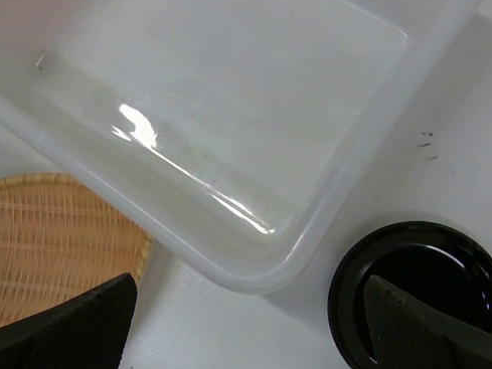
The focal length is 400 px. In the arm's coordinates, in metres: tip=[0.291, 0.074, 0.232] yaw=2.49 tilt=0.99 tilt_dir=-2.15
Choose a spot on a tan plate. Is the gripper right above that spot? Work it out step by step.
Tan plate: pixel (30, 240)
Going straight down, the gripper lands at: (274, 281)
Error right in the image ≈ -0.253 m
Error up in the image ≈ 0.038 m
Image right, in the arm's axes = (cos(yaw), sin(yaw)) = (cos(2.49), sin(2.49)) = (-0.795, 0.606)
Image up, in the arm's axes = (-sin(yaw), cos(yaw)) = (-0.606, -0.795)
Move = error right * image right + error up * image up = -0.253 * (-0.795, 0.606) + 0.038 * (-0.606, -0.795) = (0.178, -0.184) m
Target = tip + move = (0.291, 0.074) + (0.178, -0.184) = (0.469, -0.110) m
Length of the move = sqrt(0.178^2 + (-0.184)^2) = 0.256 m
Lined up (within 0.02 m)? 0.256 >= 0.02, so no
